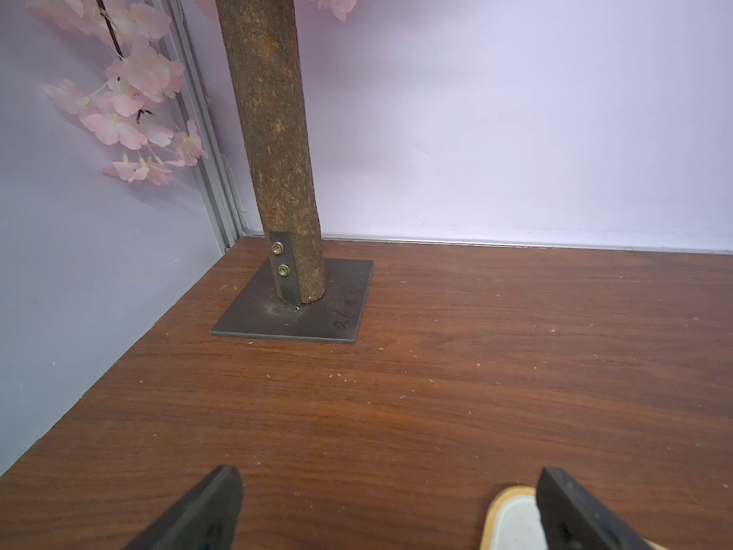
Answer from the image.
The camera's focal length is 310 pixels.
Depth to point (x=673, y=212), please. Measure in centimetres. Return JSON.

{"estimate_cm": 39.9}

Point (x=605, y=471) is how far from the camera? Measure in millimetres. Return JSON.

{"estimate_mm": 175}

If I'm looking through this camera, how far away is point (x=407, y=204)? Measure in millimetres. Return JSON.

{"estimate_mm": 461}

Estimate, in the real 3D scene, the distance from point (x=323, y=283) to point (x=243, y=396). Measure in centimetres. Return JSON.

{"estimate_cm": 13.1}

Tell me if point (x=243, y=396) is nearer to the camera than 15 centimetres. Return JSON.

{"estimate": false}

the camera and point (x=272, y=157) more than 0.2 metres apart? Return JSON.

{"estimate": true}

